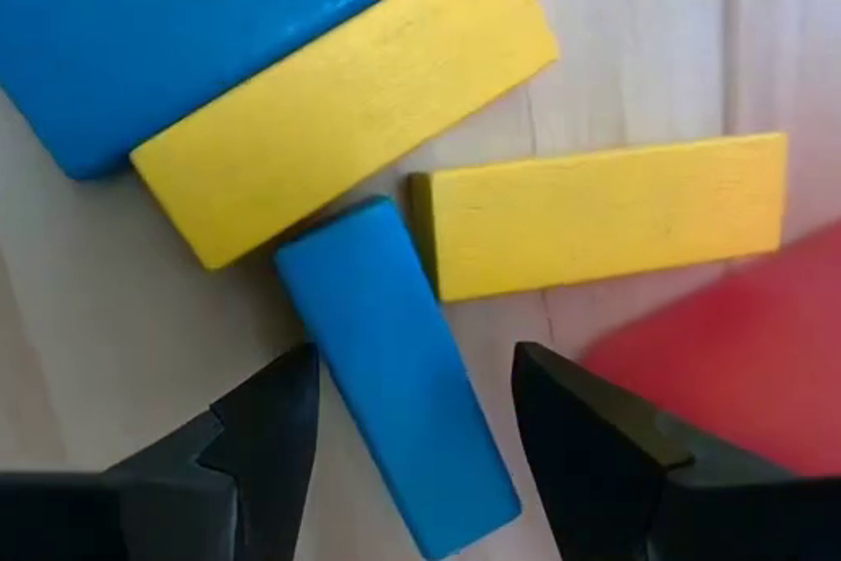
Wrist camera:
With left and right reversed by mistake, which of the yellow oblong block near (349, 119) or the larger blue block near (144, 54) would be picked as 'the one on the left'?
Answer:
the yellow oblong block
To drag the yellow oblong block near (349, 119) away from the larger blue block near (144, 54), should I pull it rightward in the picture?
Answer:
yes
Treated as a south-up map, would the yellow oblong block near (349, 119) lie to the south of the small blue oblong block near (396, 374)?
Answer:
yes
